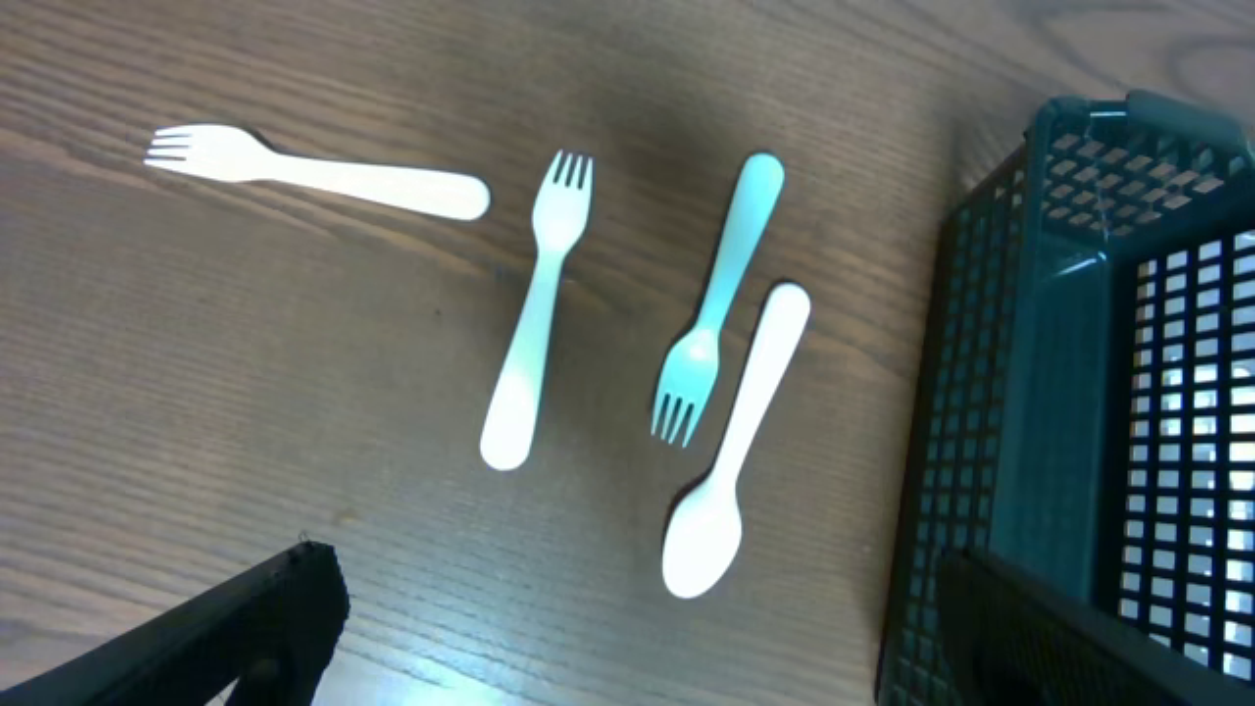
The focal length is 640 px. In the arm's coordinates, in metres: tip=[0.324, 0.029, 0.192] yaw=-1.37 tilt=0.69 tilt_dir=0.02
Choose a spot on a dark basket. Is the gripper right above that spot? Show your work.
Dark basket: at (1083, 453)
Where the gripper would land: (564, 522)
Error right in the image: about 0.266 m
Error up in the image: about 0.034 m
Image right, in the arm's axes = (cos(yaw), sin(yaw)) = (cos(-1.37), sin(-1.37)) = (0.199, -0.980)
Image up, in the arm's axes = (-sin(yaw), cos(yaw)) = (0.980, 0.199)
Move = error right * image right + error up * image up = 0.266 * (0.199, -0.980) + 0.034 * (0.980, 0.199) = (0.086, -0.254) m
New position = tip + move = (0.324, 0.029) + (0.086, -0.254) = (0.410, -0.225) m
Length of the move = sqrt(0.086^2 + (-0.254)^2) = 0.268 m
Lined up (within 0.02 m)? 0.268 >= 0.02, so no
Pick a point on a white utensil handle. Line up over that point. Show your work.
White utensil handle: at (787, 312)
Where the gripper would land: (564, 522)
Error right in the image: about 0.109 m
Error up in the image: about 0.102 m
Image right, in the arm's axes = (cos(yaw), sin(yaw)) = (cos(-1.37), sin(-1.37)) = (0.199, -0.980)
Image up, in the arm's axes = (-sin(yaw), cos(yaw)) = (0.980, 0.199)
Move = error right * image right + error up * image up = 0.109 * (0.199, -0.980) + 0.102 * (0.980, 0.199) = (0.122, -0.087) m
New position = tip + move = (0.324, 0.029) + (0.122, -0.087) = (0.446, -0.058) m
Length of the move = sqrt(0.122^2 + (-0.087)^2) = 0.150 m
Already lined up (within 0.02 m)? 0.150 >= 0.02, so no
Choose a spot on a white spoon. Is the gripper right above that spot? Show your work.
White spoon: at (702, 528)
Where the gripper would land: (564, 522)
Error right in the image: about 0.064 m
Error up in the image: about -0.003 m
Image right, in the arm's axes = (cos(yaw), sin(yaw)) = (cos(-1.37), sin(-1.37)) = (0.199, -0.980)
Image up, in the arm's axes = (-sin(yaw), cos(yaw)) = (0.980, 0.199)
Move = error right * image right + error up * image up = 0.064 * (0.199, -0.980) + (-0.003) * (0.980, 0.199) = (0.010, -0.063) m
New position = tip + move = (0.324, 0.029) + (0.010, -0.063) = (0.334, -0.034) m
Length of the move = sqrt(0.010^2 + (-0.063)^2) = 0.064 m
Lined up (within 0.02 m)? 0.064 >= 0.02, so no
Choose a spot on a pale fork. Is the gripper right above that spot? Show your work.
Pale fork: at (563, 199)
Where the gripper would land: (564, 522)
Error right in the image: about -0.005 m
Error up in the image: about 0.155 m
Image right, in the arm's axes = (cos(yaw), sin(yaw)) = (cos(-1.37), sin(-1.37)) = (0.199, -0.980)
Image up, in the arm's axes = (-sin(yaw), cos(yaw)) = (0.980, 0.199)
Move = error right * image right + error up * image up = -0.005 * (0.199, -0.980) + 0.155 * (0.980, 0.199) = (0.151, 0.036) m
New position = tip + move = (0.324, 0.029) + (0.151, 0.036) = (0.475, 0.065) m
Length of the move = sqrt(0.151^2 + 0.036^2) = 0.155 m
Lined up (within 0.02 m)? 0.155 >= 0.02, so no
